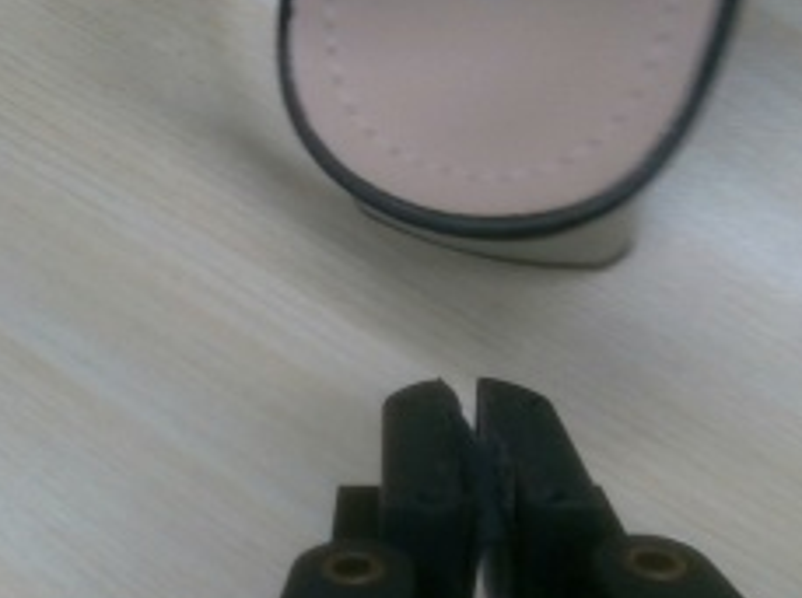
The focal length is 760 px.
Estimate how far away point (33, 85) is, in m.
0.149
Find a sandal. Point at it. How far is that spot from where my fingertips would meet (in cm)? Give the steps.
Where the fingertips would meet: at (451, 436), depth ≈ 11.2 cm
Sandal: at (509, 92), depth ≈ 13.5 cm
Ahead = object depth − fingertip depth = 13.5 − 11.2 = 2.3 cm
Right of the fingertips ≈ 1.2 cm
Down from the fingertips ≈ -6.0 cm
Straight-line distance = √(ahead² + right² + down²) = √(2.3² + 1.2² + (-6.0)²) = 6.5 cm
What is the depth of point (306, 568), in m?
0.069
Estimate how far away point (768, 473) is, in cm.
13.3
